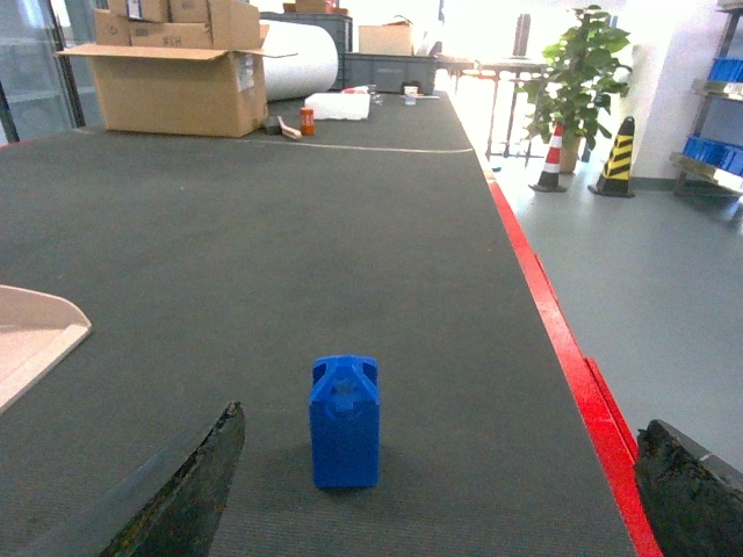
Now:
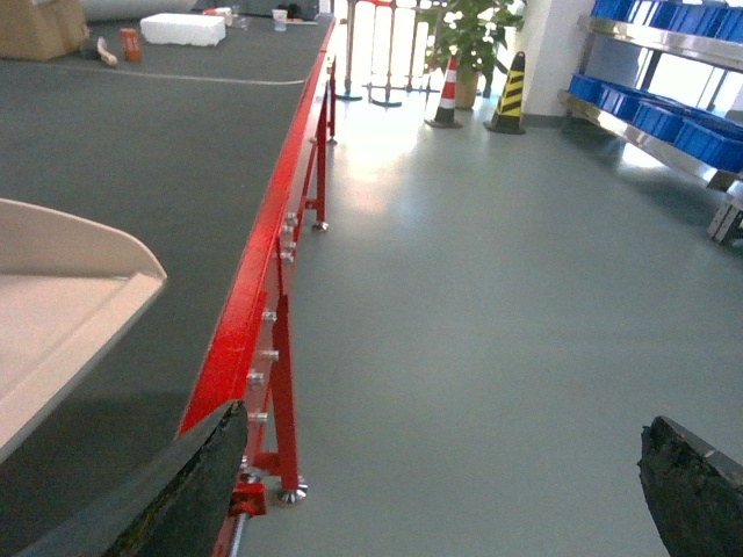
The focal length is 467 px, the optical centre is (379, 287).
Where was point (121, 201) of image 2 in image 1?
[375, 261]
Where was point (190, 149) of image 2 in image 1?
[406, 212]
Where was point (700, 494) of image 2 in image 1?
on the gripper
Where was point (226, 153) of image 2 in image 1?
[441, 217]
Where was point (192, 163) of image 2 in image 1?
[415, 225]
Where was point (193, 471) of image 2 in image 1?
on the gripper
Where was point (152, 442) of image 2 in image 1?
[582, 514]
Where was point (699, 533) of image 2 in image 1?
on the gripper
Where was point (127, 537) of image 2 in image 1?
on the gripper
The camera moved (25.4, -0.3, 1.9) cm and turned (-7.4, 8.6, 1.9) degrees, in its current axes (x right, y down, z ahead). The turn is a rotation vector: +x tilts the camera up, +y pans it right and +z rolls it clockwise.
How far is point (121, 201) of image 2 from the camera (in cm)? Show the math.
Same point in image 1: (375, 261)
Lens distortion: small
With the camera's turn undone = (375, 261) rotated by (7.4, -8.6, -1.9) degrees = (302, 200)
Shift in x = 302 - 121 = 181 px
Pixels from centre = 302 - 379 = -77 px
Depth = (focal length * move right - pixels from centre * move ahead) / shift = (467 * 25.4 - (-77) * 1.9) / 181 = (11861.8 - (-146.3)) / 181 = 12008.1 / 181 = 66.3 cm
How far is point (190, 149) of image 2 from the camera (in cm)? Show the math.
Same point in image 1: (406, 212)
Lens distortion: small
With the camera's turn undone = (406, 212) rotated by (7.4, -8.6, -1.9) degrees = (332, 148)
Shift in x = 332 - 190 = 142 px
Pixels from centre = 332 - 379 = -47 px
Depth = (focal length * move right - pixels from centre * move ahead) / shift = (467 * 25.4 - (-47) * 1.9) / 142 = (11861.8 - (-89.3)) / 142 = 11951.1 / 142 = 84.2 cm
